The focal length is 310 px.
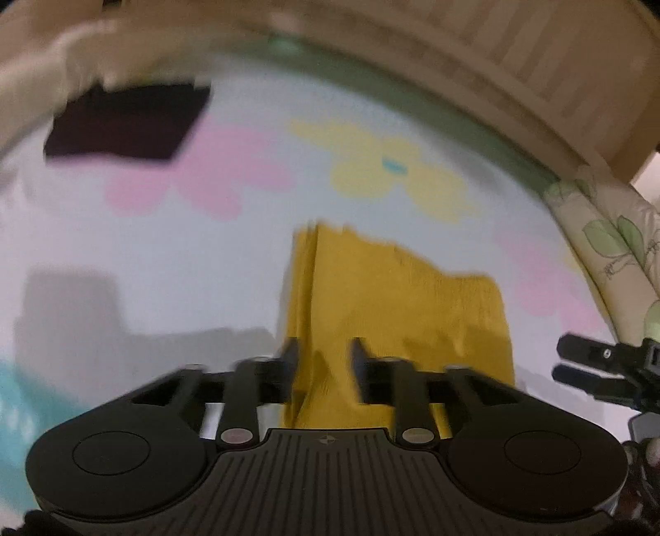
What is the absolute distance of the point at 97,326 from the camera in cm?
16.4

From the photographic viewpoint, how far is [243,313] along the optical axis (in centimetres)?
21.7

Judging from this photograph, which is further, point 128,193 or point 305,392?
point 128,193

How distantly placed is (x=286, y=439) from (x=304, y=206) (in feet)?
0.918

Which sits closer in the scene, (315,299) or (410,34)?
(315,299)

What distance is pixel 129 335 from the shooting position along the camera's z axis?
0.172 metres

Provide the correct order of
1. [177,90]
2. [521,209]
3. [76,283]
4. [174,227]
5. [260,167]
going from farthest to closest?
1. [521,209]
2. [177,90]
3. [260,167]
4. [174,227]
5. [76,283]

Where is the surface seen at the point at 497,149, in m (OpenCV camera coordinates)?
(0.541, -0.416, 0.808)

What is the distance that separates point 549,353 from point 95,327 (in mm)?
473

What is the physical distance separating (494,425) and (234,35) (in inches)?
38.67

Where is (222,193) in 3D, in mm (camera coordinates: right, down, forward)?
(-106, -88, 287)

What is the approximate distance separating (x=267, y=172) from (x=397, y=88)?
28.05 inches

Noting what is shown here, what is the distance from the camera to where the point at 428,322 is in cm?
24.9

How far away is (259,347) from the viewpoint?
0.669 ft

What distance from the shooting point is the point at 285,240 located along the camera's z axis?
276 millimetres

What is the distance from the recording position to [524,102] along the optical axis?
746 mm

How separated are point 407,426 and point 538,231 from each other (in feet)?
2.165

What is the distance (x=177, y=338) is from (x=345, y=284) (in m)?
0.139

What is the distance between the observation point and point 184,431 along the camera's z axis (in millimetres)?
60

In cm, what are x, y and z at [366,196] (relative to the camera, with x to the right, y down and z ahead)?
(4.9, -10.6, 37.3)

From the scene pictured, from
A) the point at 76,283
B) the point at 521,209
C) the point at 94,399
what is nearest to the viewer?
the point at 94,399

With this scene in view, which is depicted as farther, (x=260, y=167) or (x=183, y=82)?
(x=183, y=82)

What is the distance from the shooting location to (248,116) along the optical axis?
0.408 m
